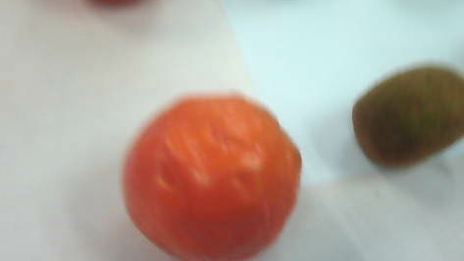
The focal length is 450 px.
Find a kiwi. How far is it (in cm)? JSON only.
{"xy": [425, 107], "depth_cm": 22.5}
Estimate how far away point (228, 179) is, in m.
0.161
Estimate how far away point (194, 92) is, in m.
0.271
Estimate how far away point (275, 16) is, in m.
0.326
